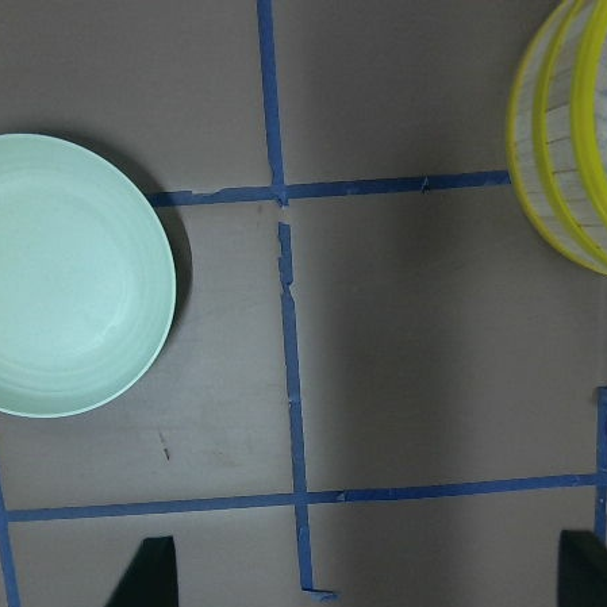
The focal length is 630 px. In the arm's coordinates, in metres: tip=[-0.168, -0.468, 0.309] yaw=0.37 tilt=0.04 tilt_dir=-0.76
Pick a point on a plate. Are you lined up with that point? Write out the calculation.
Plate: at (33, 271)
Going straight down, the gripper lands at: (326, 339)
Gap right in the image ≈ -0.216 m
Gap up in the image ≈ 0.057 m
Image right, in the arm's axes = (cos(yaw), sin(yaw)) = (cos(0.37), sin(0.37)) = (0.932, 0.362)
Image up, in the arm's axes = (-sin(yaw), cos(yaw)) = (-0.362, 0.932)
Move = gap right × image right + gap up × image up = -0.216 × (0.932, 0.362) + 0.057 × (-0.362, 0.932) = (-0.222, -0.025) m
New position = tip + move = (-0.168, -0.468) + (-0.222, -0.025) = (-0.390, -0.493) m
Length of the move = √((-0.222)² + (-0.025)²) = 0.223 m
Lined up (within 0.02 m)? 0.223 ≥ 0.02, so no
